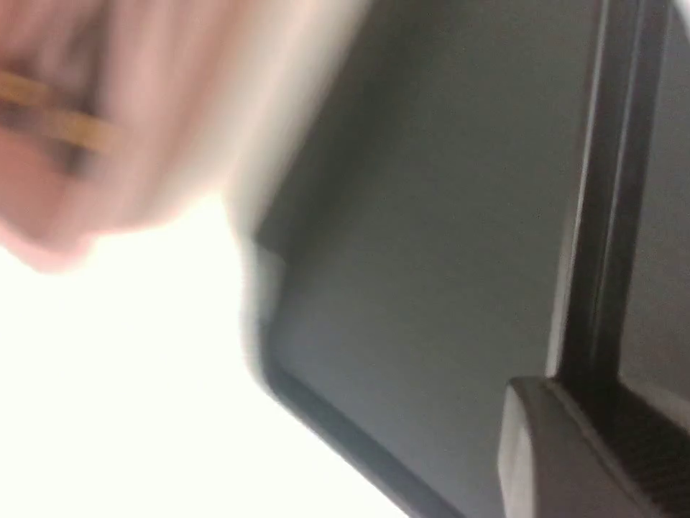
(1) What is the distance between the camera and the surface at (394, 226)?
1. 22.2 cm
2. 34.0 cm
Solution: 2
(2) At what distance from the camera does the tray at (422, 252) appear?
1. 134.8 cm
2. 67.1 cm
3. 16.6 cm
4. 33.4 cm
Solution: 4
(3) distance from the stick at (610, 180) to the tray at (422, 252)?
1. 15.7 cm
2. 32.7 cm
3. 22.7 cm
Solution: 3
